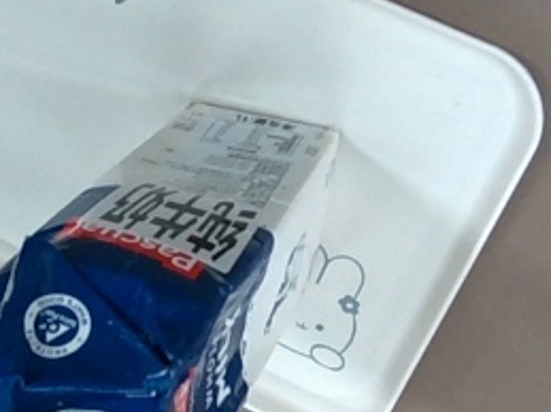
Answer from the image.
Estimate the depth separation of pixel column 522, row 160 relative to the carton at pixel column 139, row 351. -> 5.2 in
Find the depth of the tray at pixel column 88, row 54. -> 15.3 in
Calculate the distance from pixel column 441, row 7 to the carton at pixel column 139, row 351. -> 8.0 in
